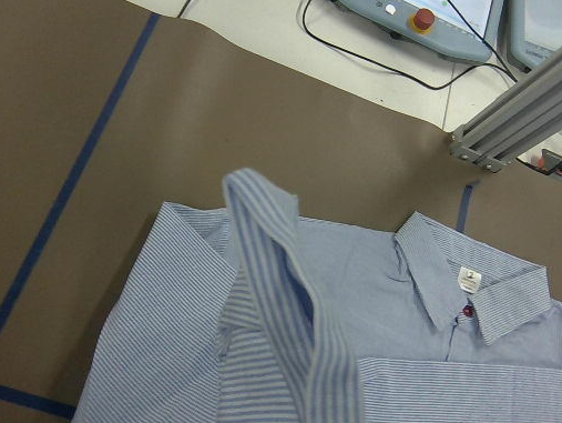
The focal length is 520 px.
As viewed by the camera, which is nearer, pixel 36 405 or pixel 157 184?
pixel 36 405

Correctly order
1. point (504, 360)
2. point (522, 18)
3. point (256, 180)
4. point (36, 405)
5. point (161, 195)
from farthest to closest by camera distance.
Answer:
point (522, 18)
point (504, 360)
point (161, 195)
point (36, 405)
point (256, 180)

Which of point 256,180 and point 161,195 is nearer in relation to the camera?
point 256,180

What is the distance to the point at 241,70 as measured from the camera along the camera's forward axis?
0.56 metres

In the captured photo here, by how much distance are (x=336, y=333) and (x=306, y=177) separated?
39.7 cm

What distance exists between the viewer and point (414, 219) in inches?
21.87

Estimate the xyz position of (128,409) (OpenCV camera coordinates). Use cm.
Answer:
(-12.6, 16.2, 42.5)

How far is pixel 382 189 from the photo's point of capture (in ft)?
1.85

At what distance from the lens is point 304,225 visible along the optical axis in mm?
524

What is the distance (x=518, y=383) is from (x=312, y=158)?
12.45 inches

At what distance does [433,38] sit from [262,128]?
364 mm

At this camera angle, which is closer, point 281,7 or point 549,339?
point 549,339

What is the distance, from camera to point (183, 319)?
1.515ft

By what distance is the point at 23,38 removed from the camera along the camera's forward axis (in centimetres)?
51.1

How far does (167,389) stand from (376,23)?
23.57 inches

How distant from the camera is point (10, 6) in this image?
518 mm

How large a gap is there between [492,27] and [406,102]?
205 mm

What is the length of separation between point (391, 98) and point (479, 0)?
9.50 inches

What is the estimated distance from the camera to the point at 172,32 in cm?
55.8

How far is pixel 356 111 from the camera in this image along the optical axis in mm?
589

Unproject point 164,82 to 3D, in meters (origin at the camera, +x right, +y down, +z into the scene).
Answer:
(-0.120, -0.133, 0.536)

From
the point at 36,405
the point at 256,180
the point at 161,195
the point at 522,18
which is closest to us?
the point at 256,180

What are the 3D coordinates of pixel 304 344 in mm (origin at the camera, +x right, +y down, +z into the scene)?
(8, 43, 167)
